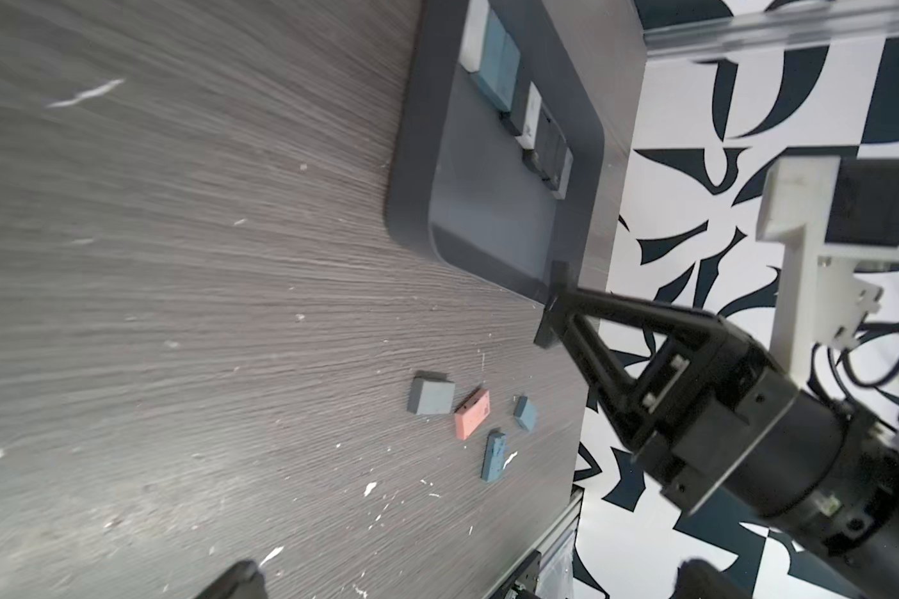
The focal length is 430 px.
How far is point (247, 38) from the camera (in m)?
0.181
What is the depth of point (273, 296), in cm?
21.3
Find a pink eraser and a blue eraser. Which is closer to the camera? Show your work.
Pink eraser: pixel (474, 411), depth ≈ 39.1 cm
Blue eraser: pixel (495, 443), depth ≈ 44.4 cm
Depths: 39.1 < 44.4
Answer: pink eraser
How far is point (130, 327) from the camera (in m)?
0.165
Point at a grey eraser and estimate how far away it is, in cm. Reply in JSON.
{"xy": [431, 397], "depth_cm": 33.0}
